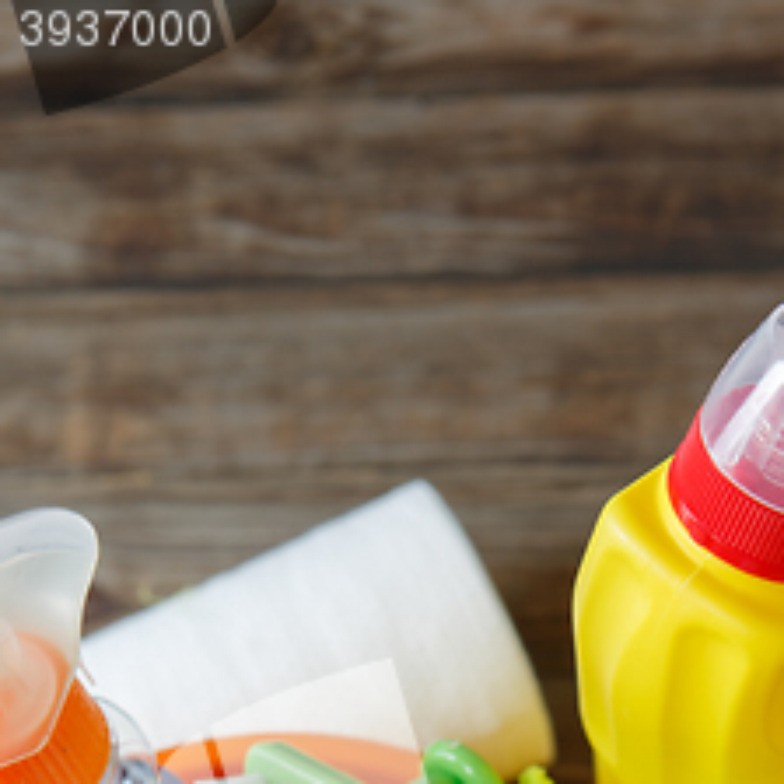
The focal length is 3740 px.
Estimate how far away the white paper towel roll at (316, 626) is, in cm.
84.2
